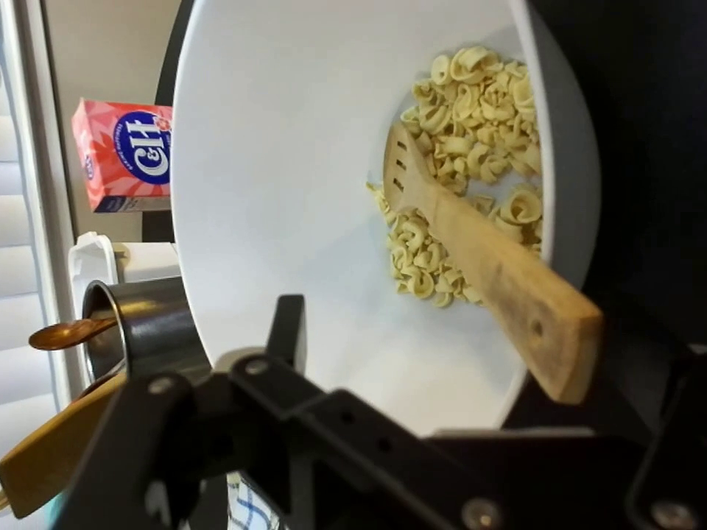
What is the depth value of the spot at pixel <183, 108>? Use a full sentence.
The depth of the spot at pixel <183, 108> is 35 centimetres.

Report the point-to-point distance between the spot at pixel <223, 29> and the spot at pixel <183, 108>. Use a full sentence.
The spot at pixel <183, 108> lies at a distance from the spot at pixel <223, 29> of about 6 centimetres.

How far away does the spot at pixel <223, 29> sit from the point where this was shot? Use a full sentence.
The z-distance from the camera to the spot at pixel <223, 29> is 33 centimetres.

